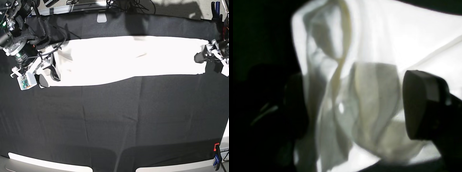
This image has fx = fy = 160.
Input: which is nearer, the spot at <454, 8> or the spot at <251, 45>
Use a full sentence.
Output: Of the spot at <454, 8> and the spot at <251, 45>, the one in front from the camera's view is the spot at <251, 45>.
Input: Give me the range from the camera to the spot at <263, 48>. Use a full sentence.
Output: From the viewpoint of this photo, the spot at <263, 48> is 0.105 meters away.
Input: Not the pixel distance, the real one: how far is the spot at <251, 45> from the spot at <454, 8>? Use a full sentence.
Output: The actual distance between the spot at <251, 45> and the spot at <454, 8> is close to 0.213 meters.
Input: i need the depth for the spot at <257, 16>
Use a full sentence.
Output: From where the picture was taken, the spot at <257, 16> is about 0.100 meters away.
